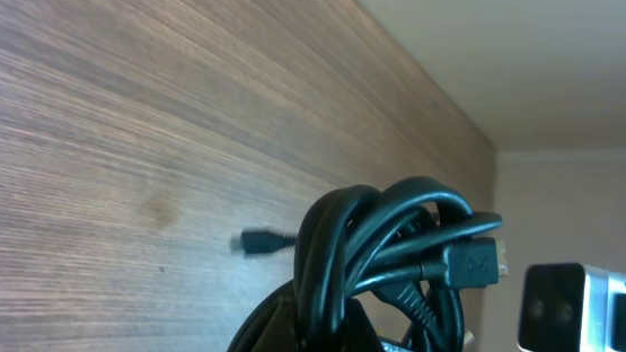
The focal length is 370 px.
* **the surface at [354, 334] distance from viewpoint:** 0.070 m
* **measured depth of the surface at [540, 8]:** 0.424 m
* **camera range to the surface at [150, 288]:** 0.276 m
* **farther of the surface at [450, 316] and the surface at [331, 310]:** the surface at [450, 316]
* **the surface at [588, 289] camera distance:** 0.143 m
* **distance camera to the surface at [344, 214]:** 0.095 m
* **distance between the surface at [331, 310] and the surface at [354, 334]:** 0.012 m
